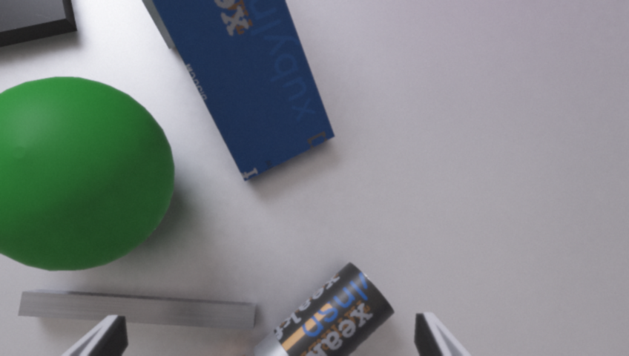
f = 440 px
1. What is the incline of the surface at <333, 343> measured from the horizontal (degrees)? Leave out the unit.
14
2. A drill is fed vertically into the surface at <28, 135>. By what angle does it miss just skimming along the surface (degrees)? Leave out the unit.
80
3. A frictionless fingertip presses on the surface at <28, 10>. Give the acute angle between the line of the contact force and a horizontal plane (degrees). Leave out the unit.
90
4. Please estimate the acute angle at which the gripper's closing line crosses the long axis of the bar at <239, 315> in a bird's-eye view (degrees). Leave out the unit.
4
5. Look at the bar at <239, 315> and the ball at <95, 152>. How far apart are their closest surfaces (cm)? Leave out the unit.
1.5
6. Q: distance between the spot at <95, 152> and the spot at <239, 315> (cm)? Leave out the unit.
8.2
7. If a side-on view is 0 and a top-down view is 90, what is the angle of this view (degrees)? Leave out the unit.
80
